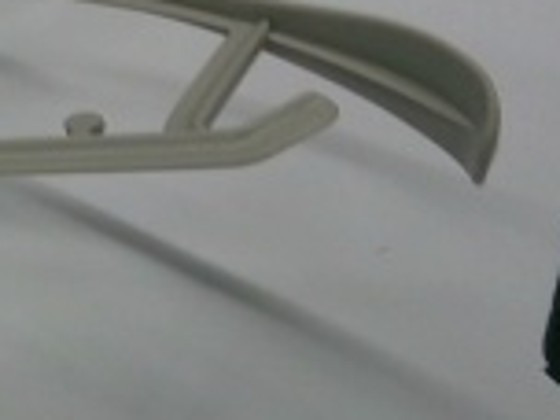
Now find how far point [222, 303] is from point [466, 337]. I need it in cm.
7.5 centimeters.

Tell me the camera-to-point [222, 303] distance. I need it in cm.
26.8 centimeters.

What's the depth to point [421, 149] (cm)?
32.8 centimeters.

